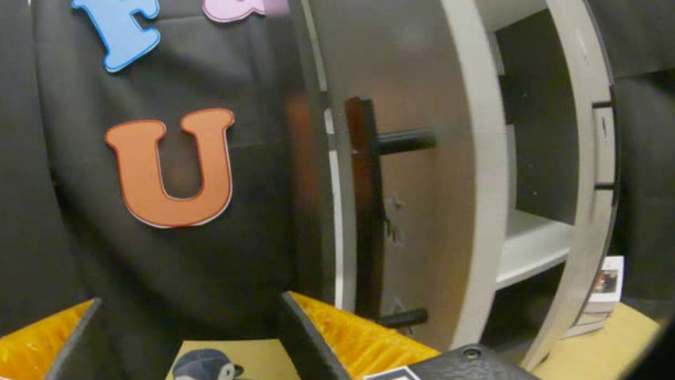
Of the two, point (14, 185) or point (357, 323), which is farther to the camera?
point (14, 185)

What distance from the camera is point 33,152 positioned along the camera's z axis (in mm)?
598

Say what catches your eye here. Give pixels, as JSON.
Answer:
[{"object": "cabinet", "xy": [488, 108]}]

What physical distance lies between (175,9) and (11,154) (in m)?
0.607

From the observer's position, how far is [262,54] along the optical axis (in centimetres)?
82.8

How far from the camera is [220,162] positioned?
0.855 metres

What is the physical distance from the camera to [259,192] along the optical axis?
35.19 inches

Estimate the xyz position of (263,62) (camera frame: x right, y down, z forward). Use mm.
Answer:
(-173, -369, 833)

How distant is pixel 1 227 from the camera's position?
48.7 cm

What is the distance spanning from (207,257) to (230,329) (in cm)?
27.6

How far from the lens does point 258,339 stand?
96.2 cm

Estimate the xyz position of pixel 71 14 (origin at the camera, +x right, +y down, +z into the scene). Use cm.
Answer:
(-68.5, -54.9, 63.8)

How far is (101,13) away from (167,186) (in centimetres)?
58.1

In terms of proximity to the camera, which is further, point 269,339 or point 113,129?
point 269,339

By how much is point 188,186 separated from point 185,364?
0.527 m

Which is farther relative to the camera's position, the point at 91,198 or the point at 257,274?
the point at 257,274

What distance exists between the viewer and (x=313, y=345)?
113 mm

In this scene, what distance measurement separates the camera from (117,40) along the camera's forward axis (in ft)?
2.309
